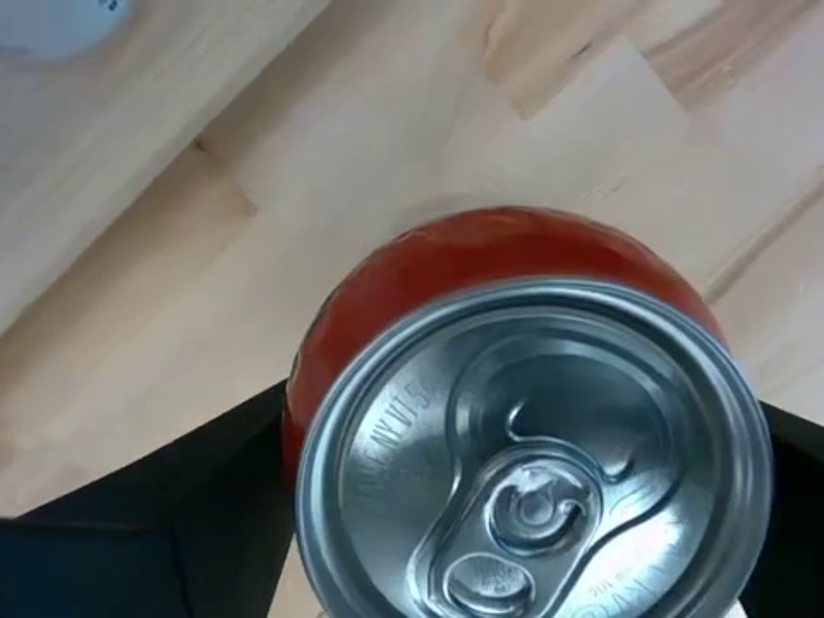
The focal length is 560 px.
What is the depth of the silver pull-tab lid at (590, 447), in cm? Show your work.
Actual size ~ 6.3 cm
Edges: (304, 447), (769, 447)
Apparent size = 769 - 304 = 465 px
Distance from the camera = focal length * actual size / apparent size = 560 * 6.3 / 465 = 7.6 cm
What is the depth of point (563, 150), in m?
0.218
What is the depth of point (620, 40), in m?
0.214
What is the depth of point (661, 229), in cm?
22.7
